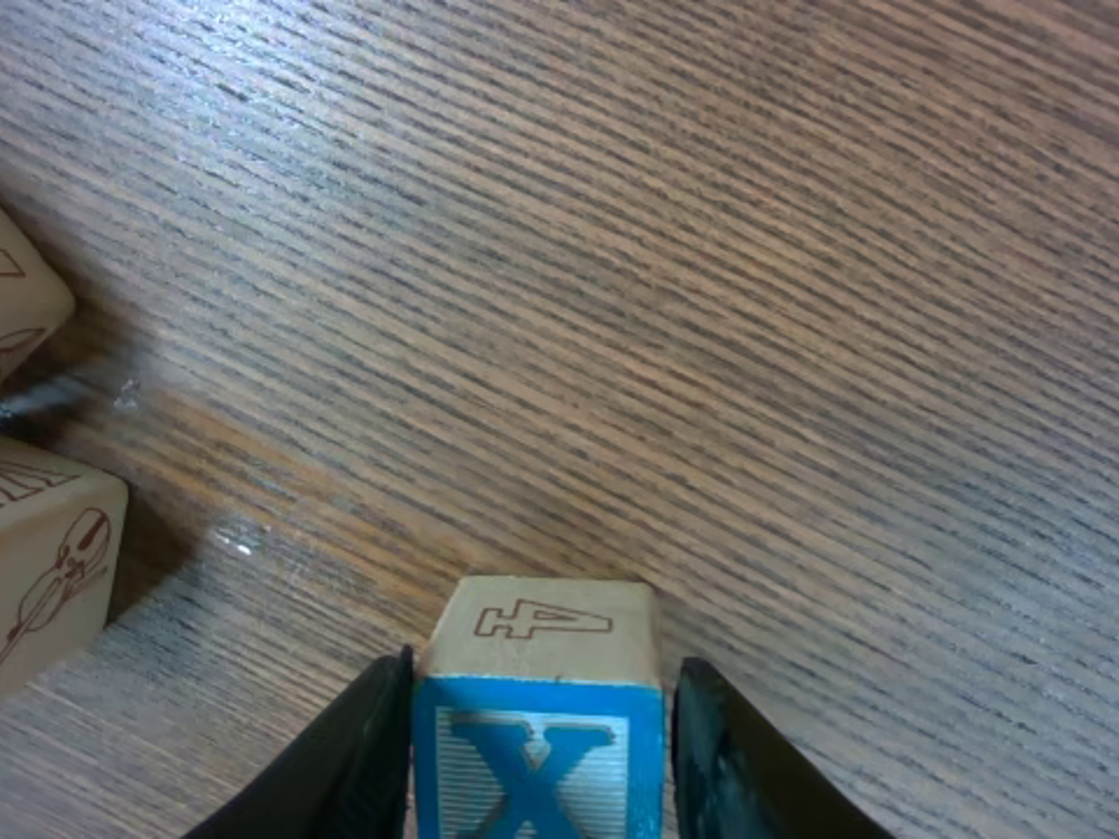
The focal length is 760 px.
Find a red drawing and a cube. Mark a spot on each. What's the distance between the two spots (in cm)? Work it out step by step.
Red drawing: pixel (66, 581), depth ≈ 11.1 cm
Cube: pixel (537, 711), depth ≈ 8.3 cm
Gap in the image plane ≈ 7.0 cm
Depth gap = 11.1 - 8.3 = 2.8 cm
Distance = √(gap in the image plane² + depth gap²) = √(7.0² + 2.8²) = 7.5 cm
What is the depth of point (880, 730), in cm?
11.5
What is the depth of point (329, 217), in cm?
10.9
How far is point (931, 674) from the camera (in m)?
0.112
